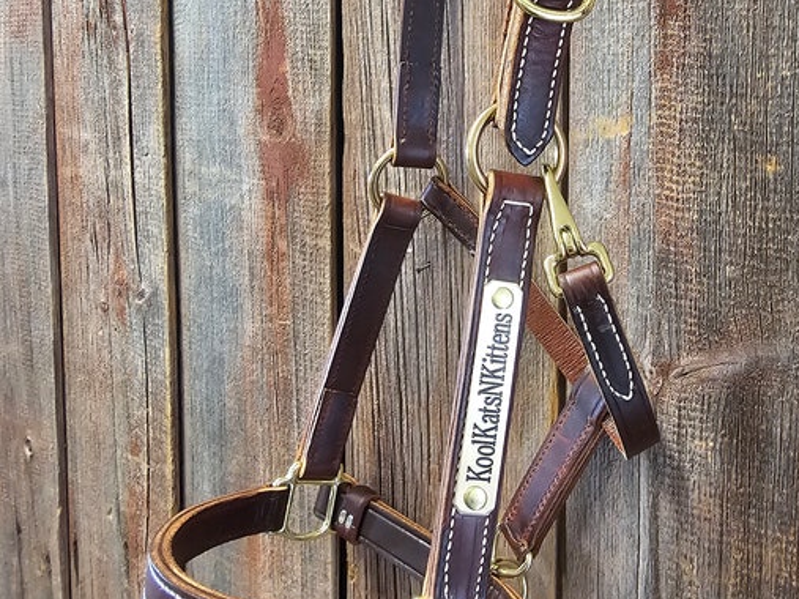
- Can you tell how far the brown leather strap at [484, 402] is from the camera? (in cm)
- Around 64.4 cm.
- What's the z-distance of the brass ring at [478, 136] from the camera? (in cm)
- The depth is 65.4 cm.
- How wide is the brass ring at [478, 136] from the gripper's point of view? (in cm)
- That'd be about 4.5 cm.
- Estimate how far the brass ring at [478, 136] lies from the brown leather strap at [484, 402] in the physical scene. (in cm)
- It's about 11.9 cm.
